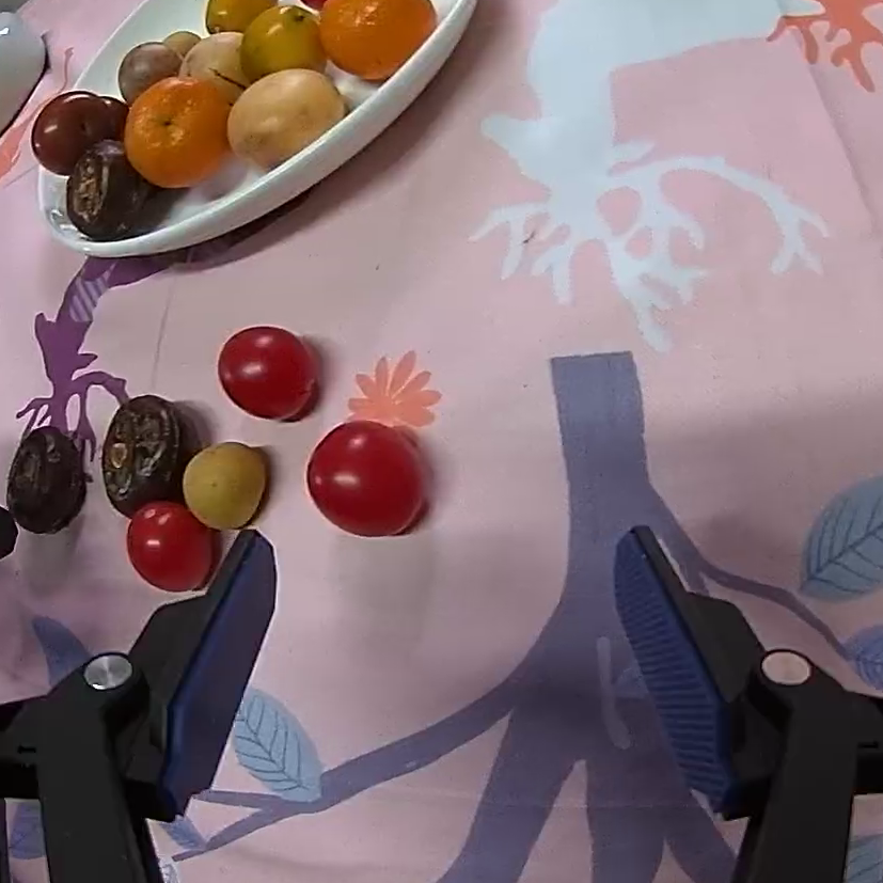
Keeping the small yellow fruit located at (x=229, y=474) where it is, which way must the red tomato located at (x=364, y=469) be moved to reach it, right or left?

left

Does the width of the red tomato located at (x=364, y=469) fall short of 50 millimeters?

Yes

